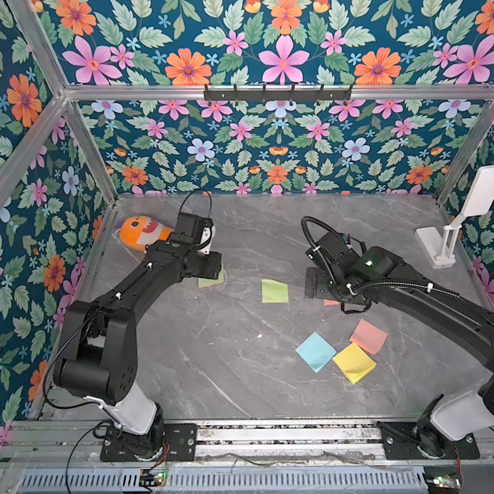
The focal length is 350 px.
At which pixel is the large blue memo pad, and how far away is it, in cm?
(316, 351), 88.2 cm
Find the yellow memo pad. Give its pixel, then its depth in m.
(354, 363), 0.858 m
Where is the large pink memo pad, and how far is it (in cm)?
(368, 337), 90.1 cm
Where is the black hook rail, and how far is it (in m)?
(212, 93), 0.935 m
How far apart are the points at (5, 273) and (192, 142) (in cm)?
60.7
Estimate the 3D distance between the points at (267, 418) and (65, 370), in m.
0.496
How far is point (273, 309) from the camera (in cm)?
95.9
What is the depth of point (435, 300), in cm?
49.5
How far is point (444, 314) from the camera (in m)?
0.481
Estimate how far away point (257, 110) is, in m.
1.021
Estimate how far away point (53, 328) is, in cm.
94.0
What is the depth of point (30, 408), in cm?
84.2
